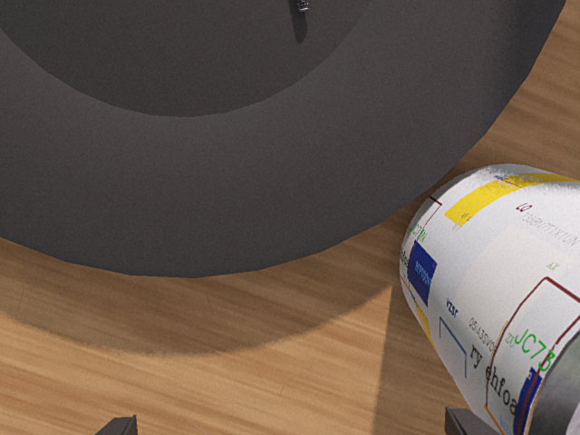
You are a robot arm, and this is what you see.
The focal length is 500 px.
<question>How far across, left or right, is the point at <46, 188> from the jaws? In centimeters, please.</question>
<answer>8 cm to the left</answer>
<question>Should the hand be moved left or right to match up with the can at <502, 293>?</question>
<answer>right</answer>
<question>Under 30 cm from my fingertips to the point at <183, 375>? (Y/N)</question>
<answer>Y</answer>
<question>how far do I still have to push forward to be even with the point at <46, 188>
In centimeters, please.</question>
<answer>about 8 cm</answer>
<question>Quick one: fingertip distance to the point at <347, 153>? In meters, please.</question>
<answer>about 0.10 m</answer>
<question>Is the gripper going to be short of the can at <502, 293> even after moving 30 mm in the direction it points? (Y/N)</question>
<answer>N</answer>
